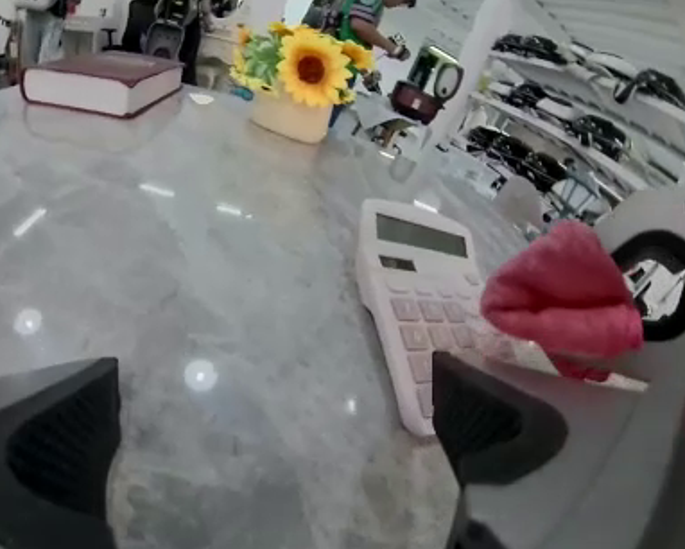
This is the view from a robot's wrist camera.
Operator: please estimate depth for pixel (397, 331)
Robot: It's roughly 15.3 centimeters from the lens.
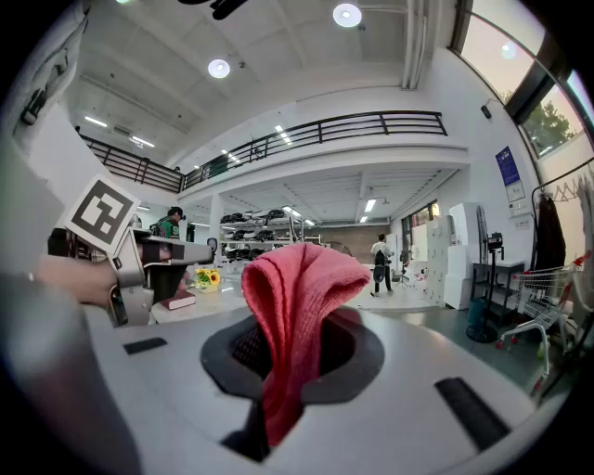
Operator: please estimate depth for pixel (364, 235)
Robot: It's roughly 586.2 centimeters from the lens.
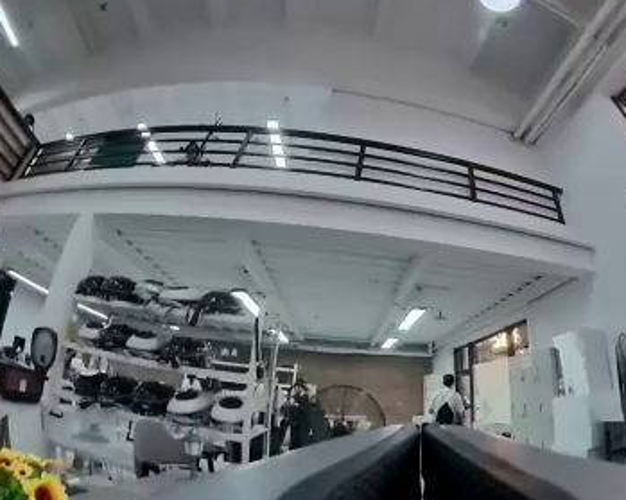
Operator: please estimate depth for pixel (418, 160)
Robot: It's roughly 296.9 centimeters from the lens.
